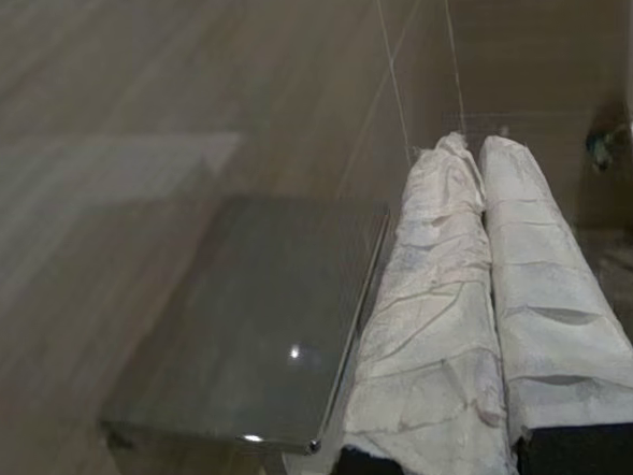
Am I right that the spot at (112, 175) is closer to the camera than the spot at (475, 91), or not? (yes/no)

Yes.

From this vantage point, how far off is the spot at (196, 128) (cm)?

Approximately 40.3cm.

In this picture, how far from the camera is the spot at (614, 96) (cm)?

Approximately 102.4cm.

